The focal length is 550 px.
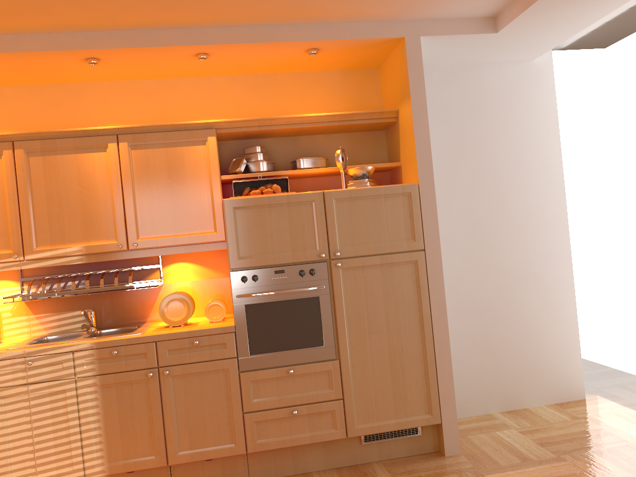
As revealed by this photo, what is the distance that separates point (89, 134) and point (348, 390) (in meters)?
2.21

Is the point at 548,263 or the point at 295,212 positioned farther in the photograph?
the point at 548,263

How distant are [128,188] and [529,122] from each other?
9.60 ft

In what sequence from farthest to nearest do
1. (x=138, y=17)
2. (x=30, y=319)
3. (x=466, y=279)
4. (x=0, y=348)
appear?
(x=466, y=279) → (x=30, y=319) → (x=0, y=348) → (x=138, y=17)

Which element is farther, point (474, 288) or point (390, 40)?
point (474, 288)

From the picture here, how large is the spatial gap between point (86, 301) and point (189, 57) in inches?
67.9

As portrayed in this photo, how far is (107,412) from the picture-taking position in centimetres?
310

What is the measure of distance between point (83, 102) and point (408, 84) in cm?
214

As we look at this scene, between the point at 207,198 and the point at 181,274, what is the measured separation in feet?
2.03

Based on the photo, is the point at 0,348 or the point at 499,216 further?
the point at 499,216

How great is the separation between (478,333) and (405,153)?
1482 mm

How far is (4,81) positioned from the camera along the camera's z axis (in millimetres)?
3492

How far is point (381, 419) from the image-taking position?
11.0 ft

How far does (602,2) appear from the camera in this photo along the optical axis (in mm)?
3149

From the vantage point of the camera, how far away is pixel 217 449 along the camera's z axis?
3.18 m

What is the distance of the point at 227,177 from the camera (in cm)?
351

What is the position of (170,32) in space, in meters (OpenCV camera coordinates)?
(-0.85, -1.19, 3.18)

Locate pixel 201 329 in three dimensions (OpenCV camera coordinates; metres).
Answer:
(-0.67, 0.53, 3.18)

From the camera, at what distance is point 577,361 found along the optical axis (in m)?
4.20

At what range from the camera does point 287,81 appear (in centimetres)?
388

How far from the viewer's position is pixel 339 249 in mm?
3313

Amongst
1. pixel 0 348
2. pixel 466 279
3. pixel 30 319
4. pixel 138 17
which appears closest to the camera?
pixel 138 17

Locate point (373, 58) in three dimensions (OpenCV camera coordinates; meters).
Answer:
(0.38, -1.23, 3.75)
